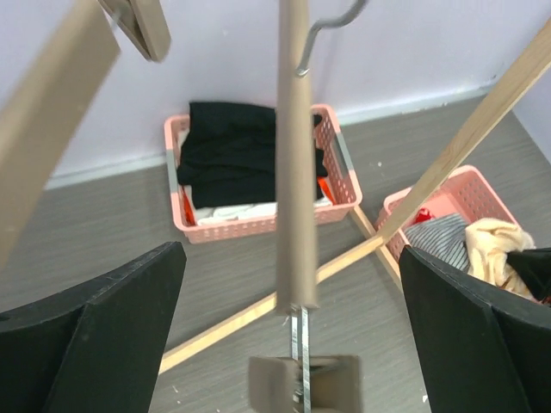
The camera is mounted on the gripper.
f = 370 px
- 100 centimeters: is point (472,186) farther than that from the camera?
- No
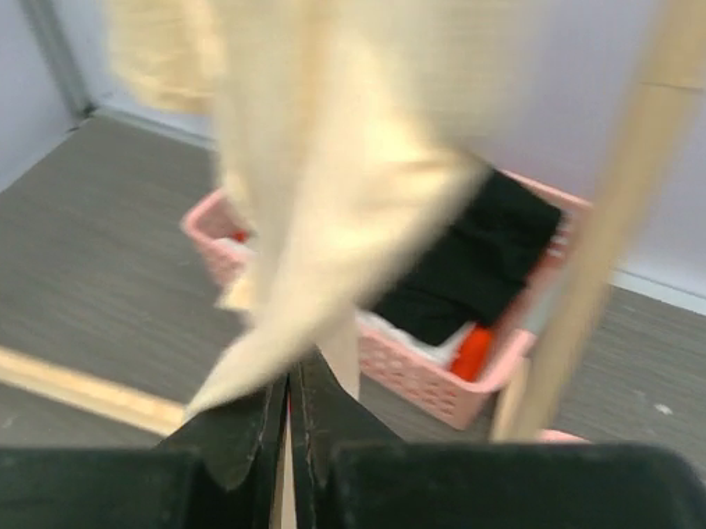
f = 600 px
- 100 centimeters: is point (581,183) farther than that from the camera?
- No
